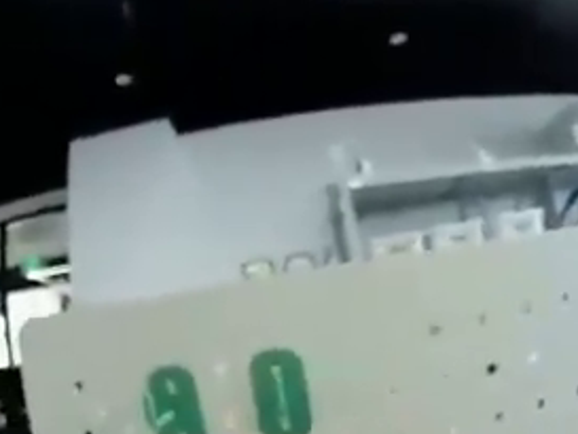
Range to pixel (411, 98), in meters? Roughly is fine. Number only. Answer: 2.9
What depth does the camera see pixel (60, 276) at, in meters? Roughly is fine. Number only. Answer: 3.2
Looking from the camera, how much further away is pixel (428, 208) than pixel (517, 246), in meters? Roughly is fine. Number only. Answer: 2.5
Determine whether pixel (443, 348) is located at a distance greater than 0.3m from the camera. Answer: No.
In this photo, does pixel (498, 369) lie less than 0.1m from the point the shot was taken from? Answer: No.
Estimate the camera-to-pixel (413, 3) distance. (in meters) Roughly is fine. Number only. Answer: 2.1
